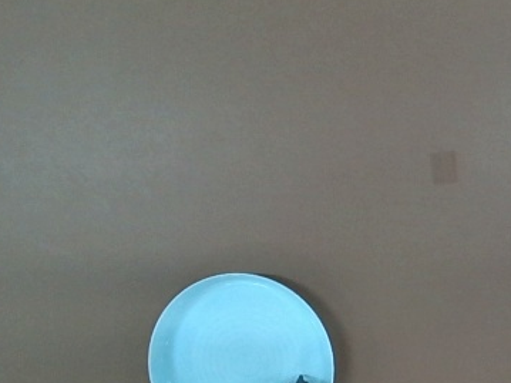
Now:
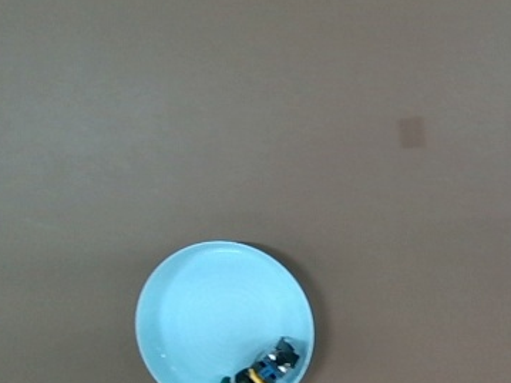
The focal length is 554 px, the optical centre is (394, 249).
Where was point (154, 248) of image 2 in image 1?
[171, 278]
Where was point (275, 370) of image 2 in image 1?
out of view
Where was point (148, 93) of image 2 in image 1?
[174, 118]
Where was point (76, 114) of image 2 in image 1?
[98, 137]
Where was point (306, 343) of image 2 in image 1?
out of view
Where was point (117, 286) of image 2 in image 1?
[130, 316]
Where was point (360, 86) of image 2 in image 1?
[393, 118]
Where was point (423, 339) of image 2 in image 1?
out of view
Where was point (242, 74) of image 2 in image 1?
[271, 102]
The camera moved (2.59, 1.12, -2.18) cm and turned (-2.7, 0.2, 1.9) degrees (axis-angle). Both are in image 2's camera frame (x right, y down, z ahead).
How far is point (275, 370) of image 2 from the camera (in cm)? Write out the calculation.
Same point in image 1: out of view, so can't triangulate
Depth ≈ 54.4 cm
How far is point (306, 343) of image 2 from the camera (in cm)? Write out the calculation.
Same point in image 1: out of view, so can't triangulate
Depth ≈ 56.8 cm
